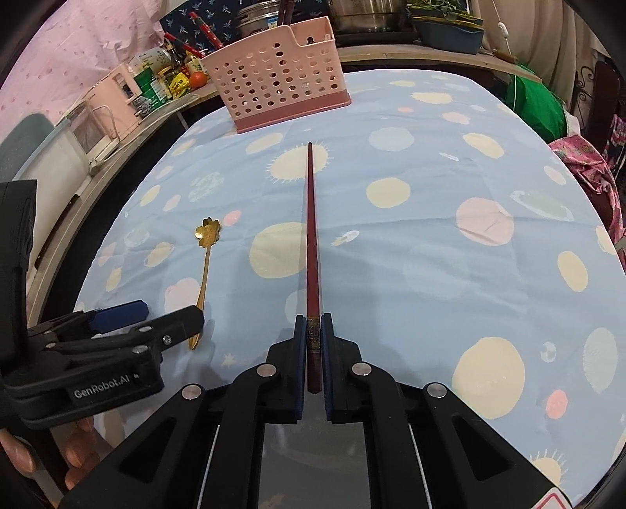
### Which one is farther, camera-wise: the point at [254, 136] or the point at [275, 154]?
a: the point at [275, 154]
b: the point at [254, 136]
b

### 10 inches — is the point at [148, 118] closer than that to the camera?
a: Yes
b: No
b

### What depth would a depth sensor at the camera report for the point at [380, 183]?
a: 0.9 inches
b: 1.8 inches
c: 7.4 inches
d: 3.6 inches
c

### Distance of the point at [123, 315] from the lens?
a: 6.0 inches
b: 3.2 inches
a

